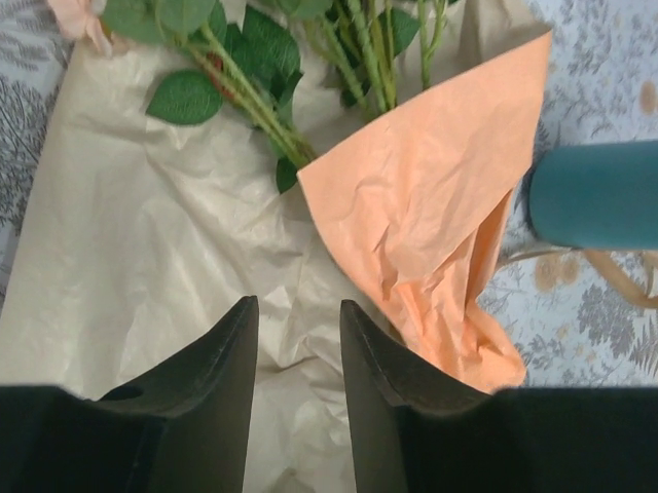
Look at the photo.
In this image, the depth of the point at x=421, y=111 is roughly 28.1 centimetres.
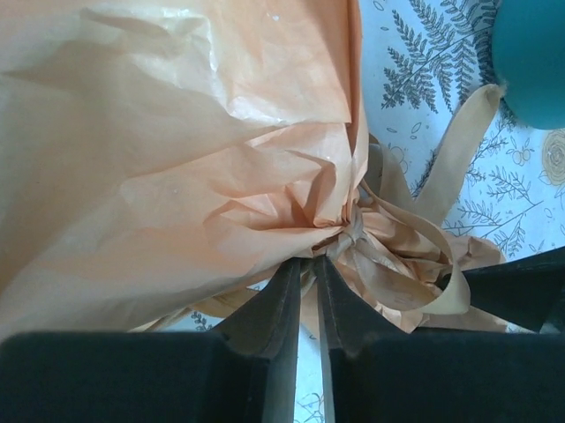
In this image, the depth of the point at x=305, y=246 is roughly 14.4 centimetres.
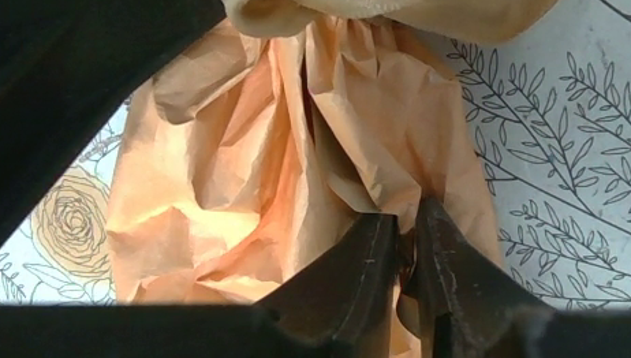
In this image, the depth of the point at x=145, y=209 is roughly 14.9 centimetres.
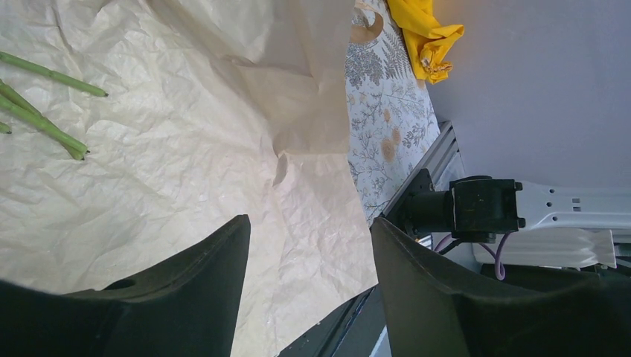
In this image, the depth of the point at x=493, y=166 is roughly 72.8 centimetres.
